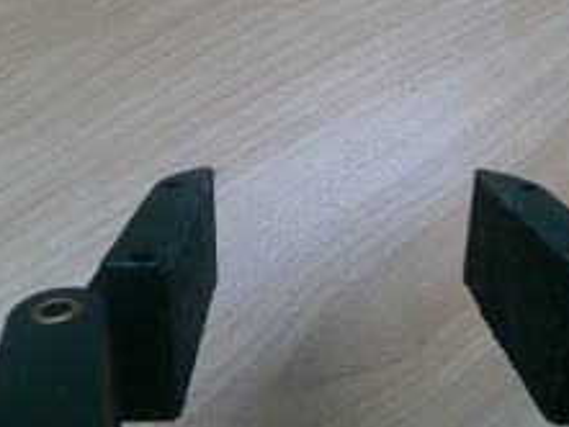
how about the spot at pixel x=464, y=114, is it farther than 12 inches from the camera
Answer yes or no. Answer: no
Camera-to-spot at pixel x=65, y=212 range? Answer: 6.1 inches
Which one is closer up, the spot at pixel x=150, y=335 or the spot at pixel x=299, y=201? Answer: the spot at pixel x=150, y=335
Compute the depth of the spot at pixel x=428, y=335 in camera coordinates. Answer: 5.6 inches
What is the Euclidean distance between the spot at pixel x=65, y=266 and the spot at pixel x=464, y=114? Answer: 5.0 inches
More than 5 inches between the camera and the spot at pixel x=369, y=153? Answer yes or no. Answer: yes
